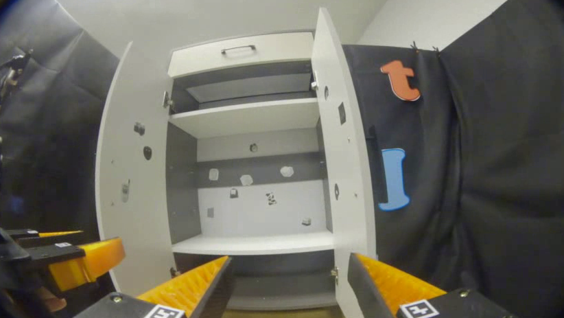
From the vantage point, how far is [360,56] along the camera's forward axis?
0.806 m

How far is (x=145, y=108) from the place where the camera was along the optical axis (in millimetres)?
432

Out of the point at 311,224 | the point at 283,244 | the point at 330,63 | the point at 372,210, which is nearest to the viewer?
the point at 372,210

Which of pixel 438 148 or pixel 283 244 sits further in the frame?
pixel 438 148

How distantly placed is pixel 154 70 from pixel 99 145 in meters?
0.292

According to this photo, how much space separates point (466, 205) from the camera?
608 mm

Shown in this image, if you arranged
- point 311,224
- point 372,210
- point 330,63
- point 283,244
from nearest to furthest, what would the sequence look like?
1. point 372,210
2. point 330,63
3. point 283,244
4. point 311,224

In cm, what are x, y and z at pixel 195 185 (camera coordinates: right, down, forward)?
(-28.8, 9.6, 68.8)

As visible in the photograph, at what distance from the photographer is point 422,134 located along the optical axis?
723 mm

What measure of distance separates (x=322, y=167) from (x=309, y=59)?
0.372m

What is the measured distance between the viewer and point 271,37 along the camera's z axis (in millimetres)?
561

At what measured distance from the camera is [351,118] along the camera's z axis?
286 millimetres

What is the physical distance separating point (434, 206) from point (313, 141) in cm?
53.8

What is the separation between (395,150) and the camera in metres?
0.706

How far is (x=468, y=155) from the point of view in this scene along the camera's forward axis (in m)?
0.631

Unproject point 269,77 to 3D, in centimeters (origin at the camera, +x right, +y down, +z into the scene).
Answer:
(-3.8, -28.1, 62.9)

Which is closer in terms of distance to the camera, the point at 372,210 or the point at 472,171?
the point at 372,210

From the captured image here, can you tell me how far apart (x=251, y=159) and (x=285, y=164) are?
0.370 feet

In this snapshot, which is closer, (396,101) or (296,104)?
(296,104)

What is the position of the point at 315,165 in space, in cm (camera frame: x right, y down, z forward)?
(11.0, 2.6, 72.1)

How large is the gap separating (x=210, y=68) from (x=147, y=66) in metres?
0.179

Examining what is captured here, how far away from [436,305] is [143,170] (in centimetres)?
52.0

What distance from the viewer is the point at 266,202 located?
698 millimetres
